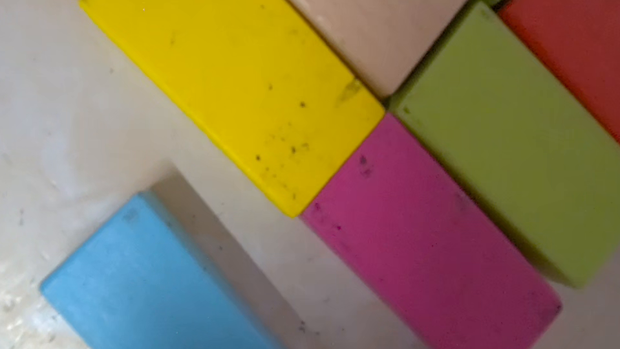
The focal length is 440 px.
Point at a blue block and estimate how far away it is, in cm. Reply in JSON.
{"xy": [139, 291], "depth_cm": 9.0}
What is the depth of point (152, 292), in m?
0.090
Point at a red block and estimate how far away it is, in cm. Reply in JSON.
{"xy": [587, 10], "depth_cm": 9.7}
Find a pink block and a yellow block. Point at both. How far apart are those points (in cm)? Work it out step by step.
Pink block: pixel (393, 215), depth ~ 9.5 cm
Yellow block: pixel (182, 0), depth ~ 8.7 cm
Offset in the image plane ~ 6.0 cm
Depth offset = 9.5 - 8.7 = 0.8 cm
Straight-line distance = sqrt(offset in the image plane**2 + depth offset**2) = sqrt(6.0**2 + 0.8**2) = 6.1 cm
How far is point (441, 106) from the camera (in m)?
0.095
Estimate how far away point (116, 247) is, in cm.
8.9
